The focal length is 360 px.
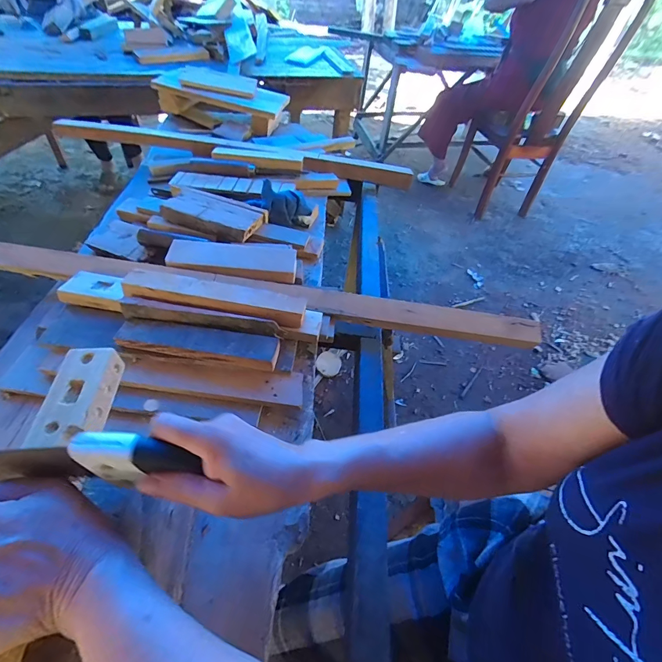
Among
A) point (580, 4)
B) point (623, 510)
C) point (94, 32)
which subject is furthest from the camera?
point (580, 4)

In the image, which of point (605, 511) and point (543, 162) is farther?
point (543, 162)

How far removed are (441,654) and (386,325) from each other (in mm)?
400

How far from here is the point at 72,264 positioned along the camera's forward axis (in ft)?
1.73

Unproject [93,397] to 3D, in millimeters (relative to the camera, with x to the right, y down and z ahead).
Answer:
(-216, 61, 329)

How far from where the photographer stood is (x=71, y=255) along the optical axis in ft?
1.74

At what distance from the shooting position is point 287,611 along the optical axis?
1.515ft

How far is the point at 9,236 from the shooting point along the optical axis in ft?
5.42

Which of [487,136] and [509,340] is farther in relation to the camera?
[487,136]

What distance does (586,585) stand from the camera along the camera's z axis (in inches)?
8.50

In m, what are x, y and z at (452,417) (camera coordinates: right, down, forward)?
(0.118, 0.084, 0.352)

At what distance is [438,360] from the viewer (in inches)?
54.22

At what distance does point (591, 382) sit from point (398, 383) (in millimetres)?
1049

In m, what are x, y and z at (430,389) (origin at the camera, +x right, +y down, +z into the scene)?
(0.358, 0.210, 1.298)

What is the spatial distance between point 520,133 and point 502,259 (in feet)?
2.08

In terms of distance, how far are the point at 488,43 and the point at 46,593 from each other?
2.80m

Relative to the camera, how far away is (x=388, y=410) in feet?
4.01

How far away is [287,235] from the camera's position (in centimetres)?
66.4

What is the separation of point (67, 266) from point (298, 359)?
14.40 inches

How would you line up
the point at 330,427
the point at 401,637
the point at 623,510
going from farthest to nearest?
the point at 330,427
the point at 401,637
the point at 623,510

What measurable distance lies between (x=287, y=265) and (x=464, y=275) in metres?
1.37

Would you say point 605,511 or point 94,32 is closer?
point 605,511

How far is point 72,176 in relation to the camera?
2068 mm
